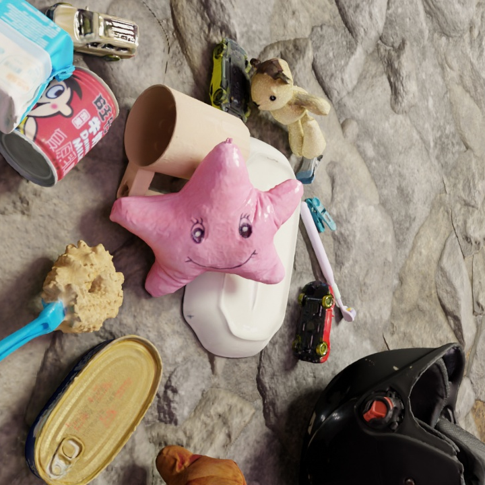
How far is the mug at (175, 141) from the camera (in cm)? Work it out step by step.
Opposite edges: (123, 139), (250, 139)
True size ~ 13.1 cm
Apparent size = 250 - 123 = 127 px
Focal length ~ 620 px
Depth = focal length * true size / apparent size = 620 * 13.1 / 127 = 64.0 cm
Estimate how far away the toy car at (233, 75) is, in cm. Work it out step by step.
Opposite edges: (230, 39), (230, 113)
True size ~ 8.6 cm
Apparent size = 113 - 39 = 74 px
Depth = focal length * true size / apparent size = 620 * 8.6 / 74 = 72.1 cm
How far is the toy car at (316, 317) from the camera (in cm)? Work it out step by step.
Opposite edges: (319, 280), (308, 362)
True size ~ 10.7 cm
Apparent size = sqrt((319 - 308)**2 + (362 - 280)**2) = 83 px
Depth = focal length * true size / apparent size = 620 * 10.7 / 83 = 79.9 cm
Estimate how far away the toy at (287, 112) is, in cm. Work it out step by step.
Opposite edges: (251, 59), (323, 152)
True size ~ 14.0 cm
Apparent size = sqrt((323 - 251)**2 + (152 - 59)**2) = 118 px
Depth = focal length * true size / apparent size = 620 * 14.0 / 118 = 73.6 cm
